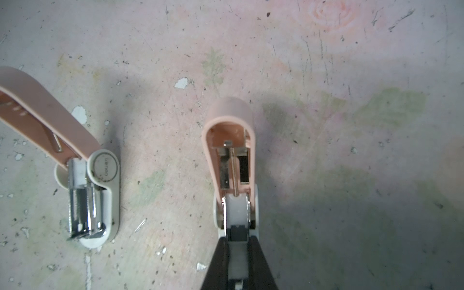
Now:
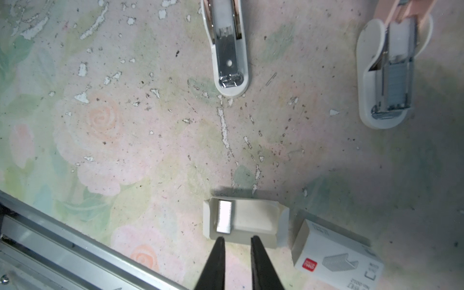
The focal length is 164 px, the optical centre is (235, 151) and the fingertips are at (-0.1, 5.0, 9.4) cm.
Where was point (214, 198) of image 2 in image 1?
out of view
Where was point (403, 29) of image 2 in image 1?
[241, 203]
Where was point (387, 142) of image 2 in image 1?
out of view
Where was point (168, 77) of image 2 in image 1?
[42, 216]
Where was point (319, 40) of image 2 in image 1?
[187, 189]
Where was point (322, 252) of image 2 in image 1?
out of view
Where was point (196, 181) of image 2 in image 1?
out of view
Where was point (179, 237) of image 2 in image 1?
out of view
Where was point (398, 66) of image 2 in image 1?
[238, 244]
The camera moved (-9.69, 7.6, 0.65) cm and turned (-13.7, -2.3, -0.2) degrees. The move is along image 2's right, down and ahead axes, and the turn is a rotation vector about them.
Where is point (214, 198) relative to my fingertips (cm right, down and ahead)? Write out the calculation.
Match in image 1: out of view, so can't triangulate
Depth: about 13.8 cm
Right of the camera: about -1.8 cm
Down from the camera: about 3.7 cm
Offset = (right, down, depth) - fingertips = (-1.8, 3.7, 13.8) - (-0.1, 5.0, 9.4) = (-1.7, -1.3, 4.4) cm
Between the fingers? no
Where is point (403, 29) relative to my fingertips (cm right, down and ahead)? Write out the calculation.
Match in image 1: (241, 203)
Lens distortion: small
With the camera's turn undone = (241, 203) rotated by (13.7, 2.3, 0.2) degrees = (247, 162)
Shift in x = 247 - 403 = -156 px
Pixels from centre = 247 - 235 = 12 px
Depth = (focal length * move right - pixels from centre * move ahead) / shift = (164 * (-9.69) - 12 * 0.65) / (-156) = (-1589.16 - 7.8) / (-156) = -1596.96 / (-156) = 10.2 cm
Right of the camera: about 10.4 cm
Down from the camera: about -7.1 cm
Offset = (right, down, depth) - fingertips = (10.4, -7.1, 10.2) - (-0.1, 5.0, 9.4) = (10.5, -12.1, 0.8) cm
Between the fingers? no
